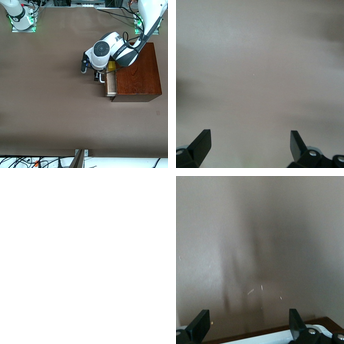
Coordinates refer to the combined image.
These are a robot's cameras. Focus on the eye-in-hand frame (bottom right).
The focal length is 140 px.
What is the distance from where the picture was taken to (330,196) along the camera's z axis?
28.6 centimetres

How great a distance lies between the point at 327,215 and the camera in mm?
288

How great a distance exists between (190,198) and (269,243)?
16.9cm

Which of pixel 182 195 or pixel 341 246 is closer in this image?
pixel 182 195

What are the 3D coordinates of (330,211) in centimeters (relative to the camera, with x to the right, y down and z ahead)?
(14.8, -10.2, 28.8)

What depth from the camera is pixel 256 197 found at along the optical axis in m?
0.264

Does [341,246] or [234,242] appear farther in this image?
[341,246]

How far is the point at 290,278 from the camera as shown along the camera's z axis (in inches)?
11.33

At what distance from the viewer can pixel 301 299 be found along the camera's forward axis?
295 millimetres

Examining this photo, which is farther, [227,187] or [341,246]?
[341,246]

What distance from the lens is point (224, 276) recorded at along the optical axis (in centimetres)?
26.7

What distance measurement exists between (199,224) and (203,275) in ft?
0.320

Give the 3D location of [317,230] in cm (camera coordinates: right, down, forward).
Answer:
(12.2, -6.2, 28.8)

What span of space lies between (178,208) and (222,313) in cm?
21.7

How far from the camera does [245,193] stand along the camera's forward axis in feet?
0.853

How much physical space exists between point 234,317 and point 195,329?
0.170m

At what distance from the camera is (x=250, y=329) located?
28.4 cm

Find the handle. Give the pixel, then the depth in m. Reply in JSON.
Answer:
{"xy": [274, 337], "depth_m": 0.186}
